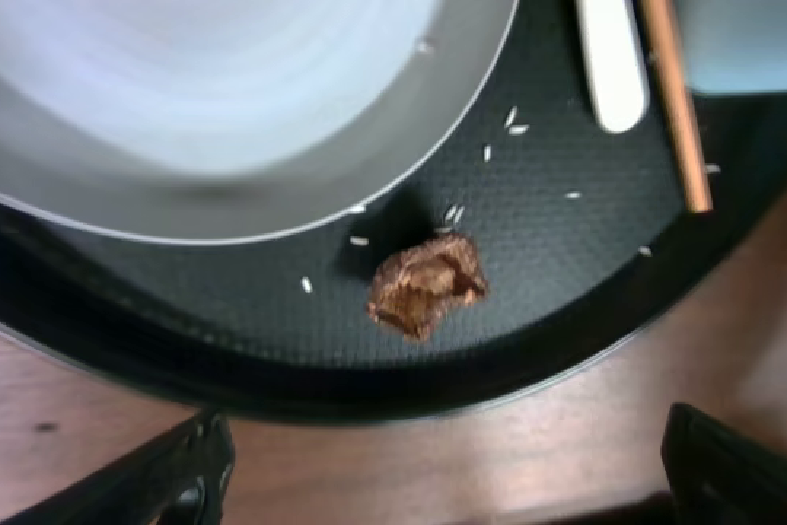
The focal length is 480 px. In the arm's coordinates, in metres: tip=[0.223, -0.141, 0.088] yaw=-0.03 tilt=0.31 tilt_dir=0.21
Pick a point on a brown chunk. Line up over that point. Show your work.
Brown chunk: at (429, 282)
Going straight down, the gripper lands at: (379, 271)
Gap right in the image ≈ 0.017 m
Gap up in the image ≈ -0.003 m
Image right, in the arm's axes = (cos(yaw), sin(yaw)) = (cos(-0.03), sin(-0.03)) = (1.000, -0.030)
Image up, in the arm's axes = (-sin(yaw), cos(yaw)) = (0.030, 1.000)
Move = gap right × image right + gap up × image up = 0.017 × (1.000, -0.030) + (-0.003) × (0.030, 1.000) = (0.017, -0.004) m
Target = tip + move = (0.223, -0.141) + (0.017, -0.004) = (0.240, -0.145) m
Distance to move = √(0.017² + (-0.004)²) = 0.017 m
Lined up before moving (within 0.02 m)? 0.017 < 0.02, so yes
